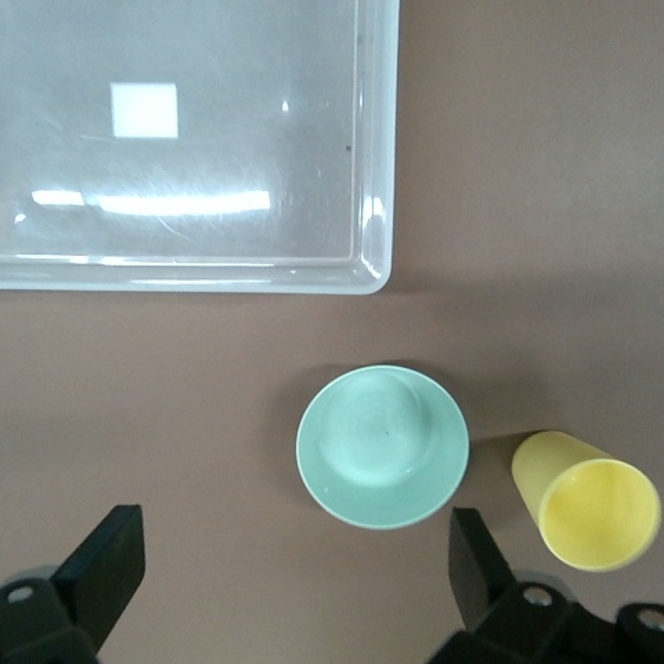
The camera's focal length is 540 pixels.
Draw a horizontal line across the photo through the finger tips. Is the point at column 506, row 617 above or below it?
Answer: below
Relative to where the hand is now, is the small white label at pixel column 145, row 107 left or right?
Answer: left
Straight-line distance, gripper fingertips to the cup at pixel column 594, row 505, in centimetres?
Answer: roughly 31.5 centimetres
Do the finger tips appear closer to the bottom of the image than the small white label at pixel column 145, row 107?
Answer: yes
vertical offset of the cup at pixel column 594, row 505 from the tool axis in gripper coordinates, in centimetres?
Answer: 8.2 centimetres down
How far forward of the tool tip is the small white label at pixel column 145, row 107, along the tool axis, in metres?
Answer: roughly 0.228 metres
